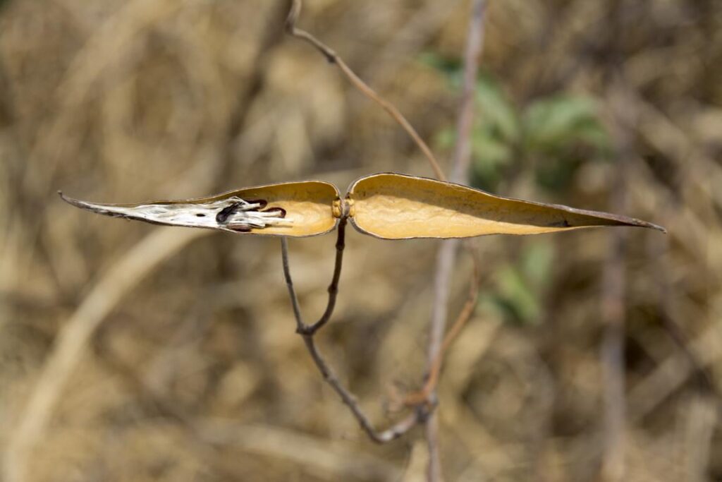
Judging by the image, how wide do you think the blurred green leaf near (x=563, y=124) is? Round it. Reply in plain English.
The blurred green leaf near (x=563, y=124) is approximately 2cm in width.

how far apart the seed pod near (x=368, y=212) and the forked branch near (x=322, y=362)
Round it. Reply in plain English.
The straight-line distance between the seed pod near (x=368, y=212) and the forked branch near (x=322, y=362) is 7cm.

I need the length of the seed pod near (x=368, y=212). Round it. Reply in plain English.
At its longest, the seed pod near (x=368, y=212) measures roughly 12cm.

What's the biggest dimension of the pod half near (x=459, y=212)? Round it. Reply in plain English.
Taking its longest dimension, the pod half near (x=459, y=212) measures about 6cm.

